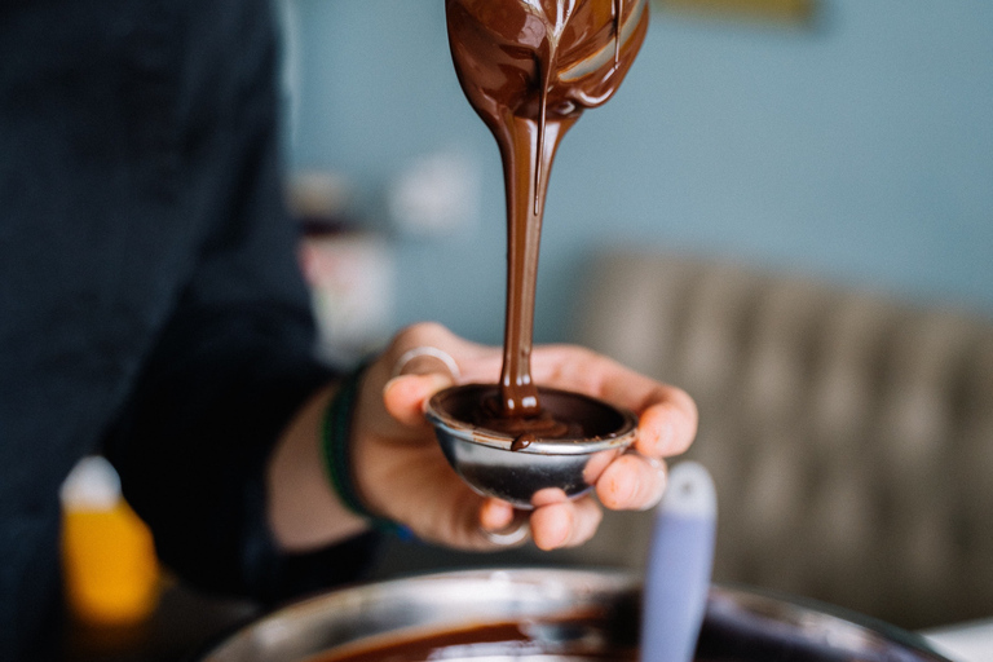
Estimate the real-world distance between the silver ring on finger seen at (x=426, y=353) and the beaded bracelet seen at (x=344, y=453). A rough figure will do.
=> 6 cm
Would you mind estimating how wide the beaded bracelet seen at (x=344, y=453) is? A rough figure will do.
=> 1 cm
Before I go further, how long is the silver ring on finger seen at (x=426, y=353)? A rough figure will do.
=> 2 cm
